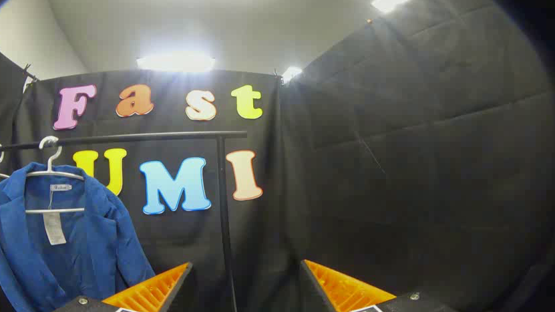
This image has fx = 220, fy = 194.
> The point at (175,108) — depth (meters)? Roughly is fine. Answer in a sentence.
The distance from the camera to the point at (175,108) is 1.12 m.
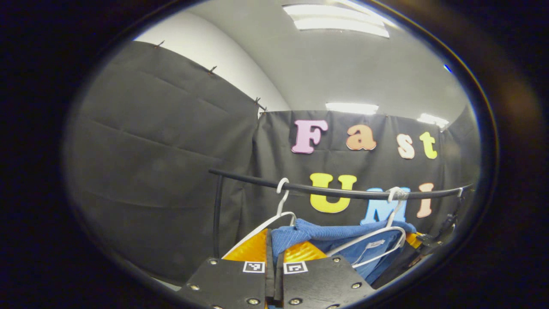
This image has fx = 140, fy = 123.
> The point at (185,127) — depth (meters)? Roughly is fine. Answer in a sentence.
The distance from the camera to the point at (185,127) is 0.69 m.
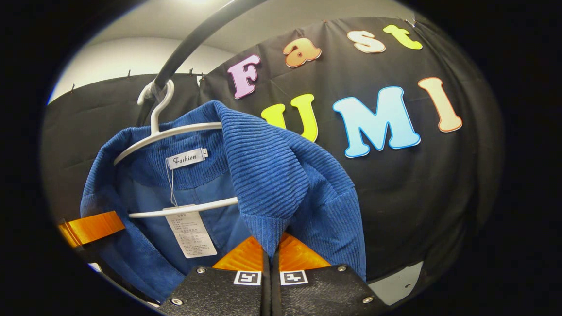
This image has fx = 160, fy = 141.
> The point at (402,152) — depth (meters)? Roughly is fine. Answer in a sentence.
The distance from the camera to the point at (402,152) is 0.54 m.
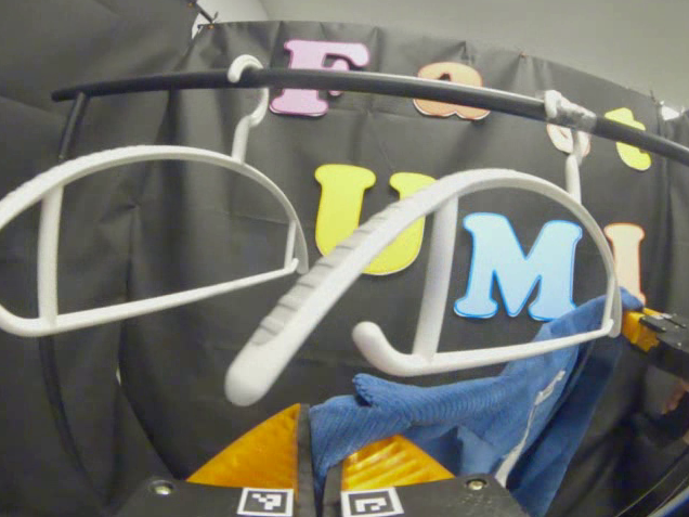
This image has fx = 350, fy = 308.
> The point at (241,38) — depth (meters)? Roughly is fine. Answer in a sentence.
The distance from the camera to the point at (241,38) is 0.89 m.
